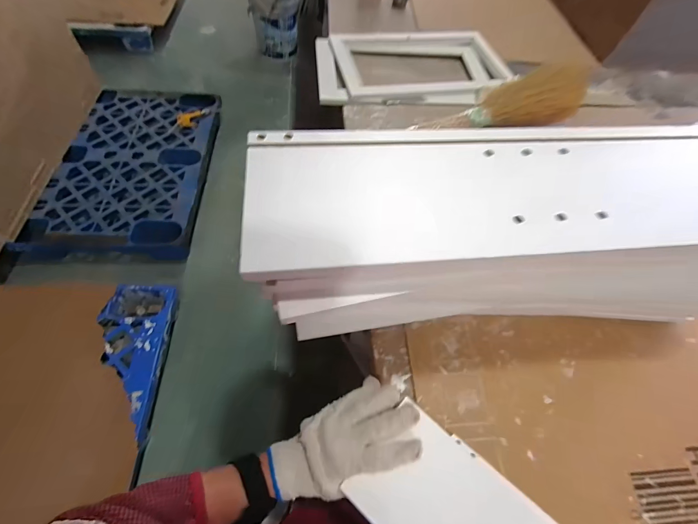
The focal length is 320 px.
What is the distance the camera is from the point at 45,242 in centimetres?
116.6

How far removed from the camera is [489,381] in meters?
0.42

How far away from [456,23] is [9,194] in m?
2.13

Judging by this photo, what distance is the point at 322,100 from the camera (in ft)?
2.25

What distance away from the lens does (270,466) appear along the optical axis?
33.7 centimetres

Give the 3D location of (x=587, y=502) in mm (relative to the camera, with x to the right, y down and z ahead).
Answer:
(273, 275, 363)

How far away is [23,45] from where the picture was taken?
1114 millimetres

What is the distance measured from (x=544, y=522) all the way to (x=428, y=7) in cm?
211.4

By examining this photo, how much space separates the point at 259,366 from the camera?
4.398ft

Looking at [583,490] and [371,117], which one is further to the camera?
[371,117]

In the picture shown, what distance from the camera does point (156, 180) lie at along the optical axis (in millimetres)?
1311

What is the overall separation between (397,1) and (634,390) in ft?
3.61

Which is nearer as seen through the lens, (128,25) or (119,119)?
(119,119)

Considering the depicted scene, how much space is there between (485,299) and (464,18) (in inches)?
75.15

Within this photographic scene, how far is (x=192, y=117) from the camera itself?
4.954 ft

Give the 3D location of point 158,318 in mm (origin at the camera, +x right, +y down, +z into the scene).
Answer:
(-637, 189, 1061)

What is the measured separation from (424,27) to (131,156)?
161.8 cm

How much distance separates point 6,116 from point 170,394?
3.610 ft

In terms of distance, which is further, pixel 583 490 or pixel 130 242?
pixel 130 242

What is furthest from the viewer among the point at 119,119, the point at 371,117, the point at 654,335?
the point at 119,119

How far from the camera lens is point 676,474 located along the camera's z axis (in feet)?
1.25

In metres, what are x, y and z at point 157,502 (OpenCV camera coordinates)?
(-0.167, 0.209, 0.276)

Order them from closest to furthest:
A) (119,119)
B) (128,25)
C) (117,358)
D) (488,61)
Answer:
1. (488,61)
2. (117,358)
3. (119,119)
4. (128,25)
